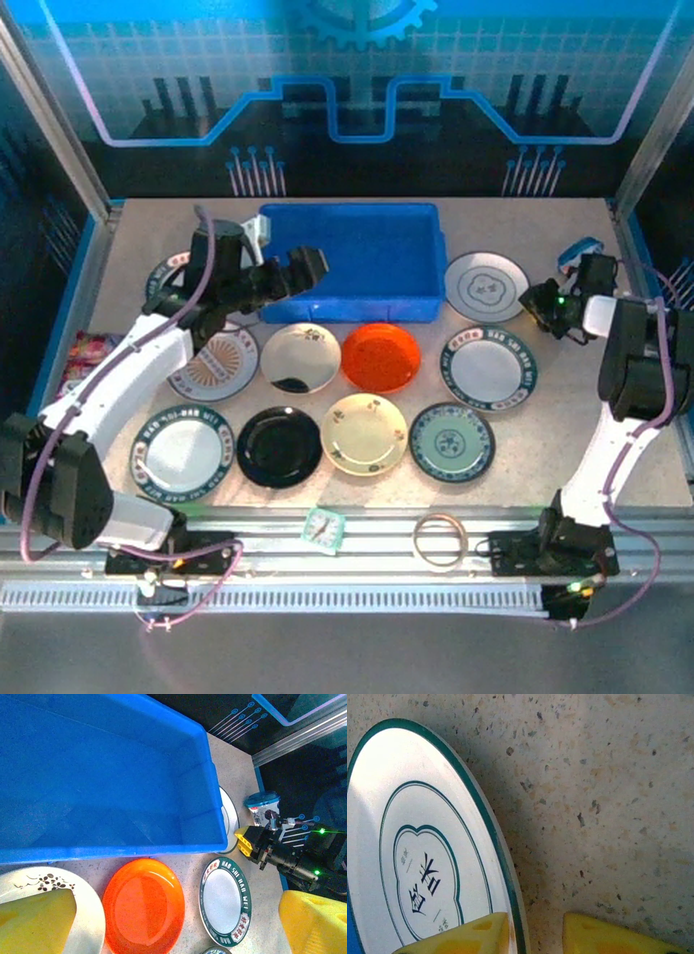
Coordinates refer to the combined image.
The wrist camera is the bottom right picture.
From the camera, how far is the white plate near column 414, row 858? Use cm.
Roughly 15.3 cm.
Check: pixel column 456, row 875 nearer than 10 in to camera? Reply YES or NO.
YES.
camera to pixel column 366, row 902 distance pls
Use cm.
Roughly 19.7 cm.
